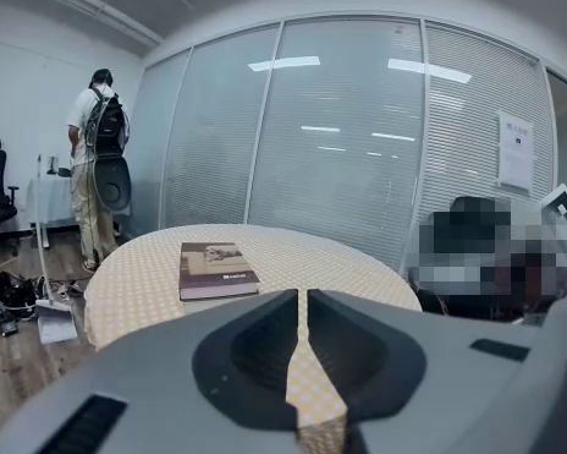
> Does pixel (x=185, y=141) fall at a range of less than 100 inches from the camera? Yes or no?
Yes.
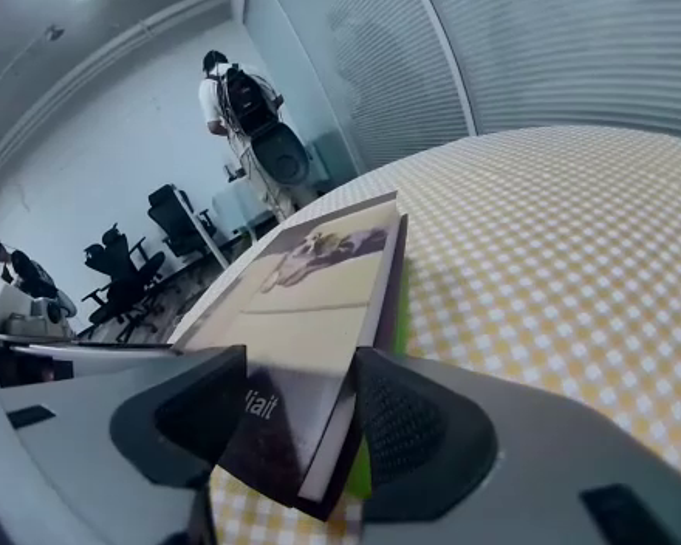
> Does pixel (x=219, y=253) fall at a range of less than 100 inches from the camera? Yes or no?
Yes.
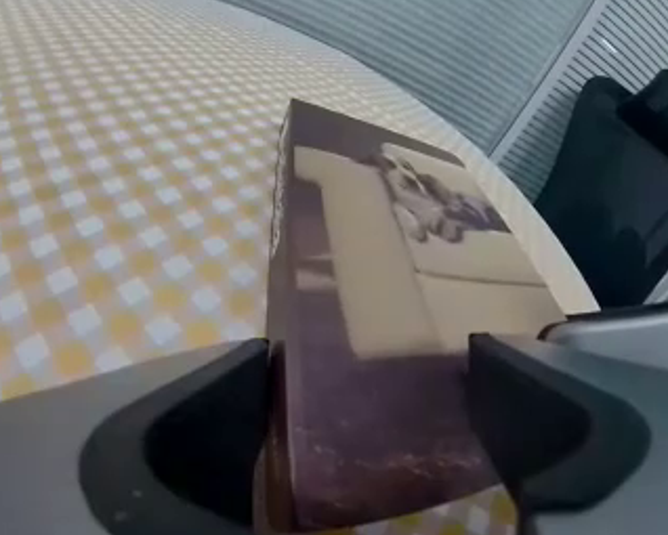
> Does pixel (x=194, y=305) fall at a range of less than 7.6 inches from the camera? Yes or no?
Yes.
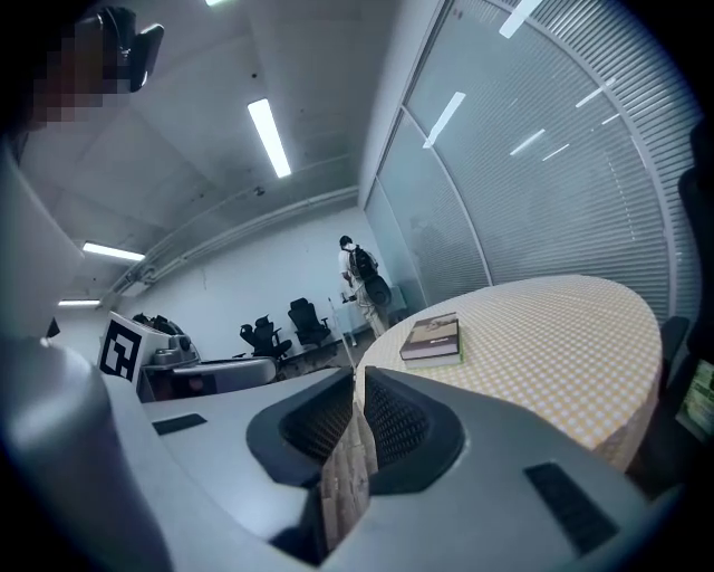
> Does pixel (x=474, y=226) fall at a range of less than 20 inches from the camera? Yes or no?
No.
